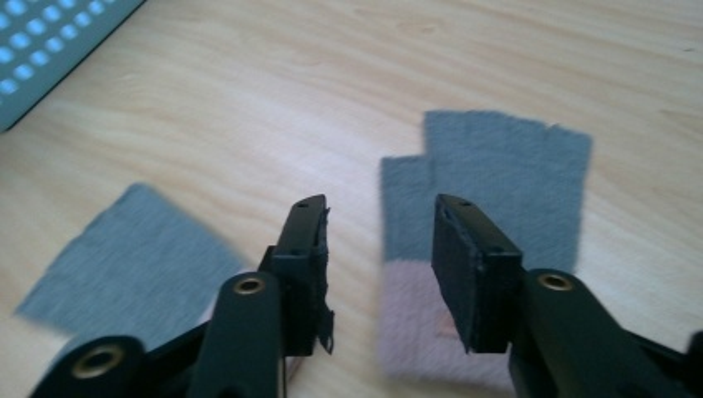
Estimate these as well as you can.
pixel (x=438, y=143) range from camera: 8.6 in.
pixel (x=402, y=335) range from camera: 6.9 in.
pixel (x=100, y=264) range from camera: 8.0 in.
pixel (x=654, y=373) range from camera: 1.9 in.
pixel (x=425, y=52) range from camera: 10.2 in.
pixel (x=380, y=156) range from camera: 8.8 in.
